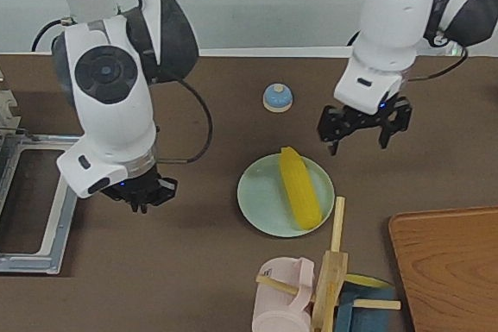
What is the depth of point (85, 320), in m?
0.877
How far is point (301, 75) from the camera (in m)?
1.213
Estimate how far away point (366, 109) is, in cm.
72.3
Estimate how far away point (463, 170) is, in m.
1.062
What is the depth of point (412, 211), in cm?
99.4
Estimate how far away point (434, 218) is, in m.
0.990
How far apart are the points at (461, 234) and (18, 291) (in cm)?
78.7
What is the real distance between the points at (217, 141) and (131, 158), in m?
0.438
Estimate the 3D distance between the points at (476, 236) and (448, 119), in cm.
28.2
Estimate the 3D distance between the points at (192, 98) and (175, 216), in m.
0.298
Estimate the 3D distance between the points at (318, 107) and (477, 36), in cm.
48.0
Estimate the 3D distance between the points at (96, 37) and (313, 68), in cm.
67.8
